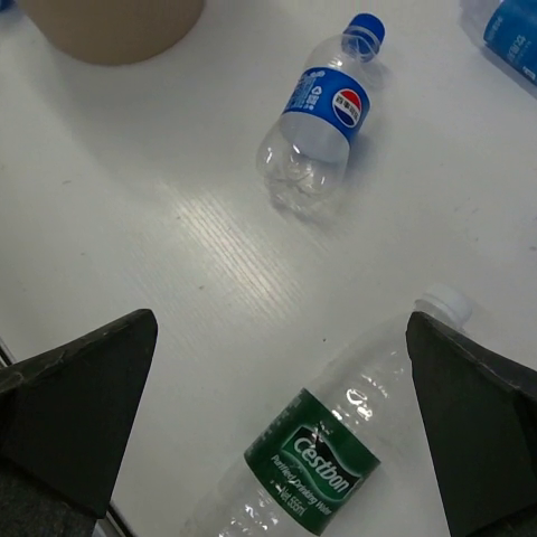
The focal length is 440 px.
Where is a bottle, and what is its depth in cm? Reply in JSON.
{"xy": [324, 444], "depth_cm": 23.9}
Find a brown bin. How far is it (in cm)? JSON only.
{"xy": [109, 33], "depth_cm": 34.3}
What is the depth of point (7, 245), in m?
0.340
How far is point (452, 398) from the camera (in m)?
0.105
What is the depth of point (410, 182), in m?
0.346
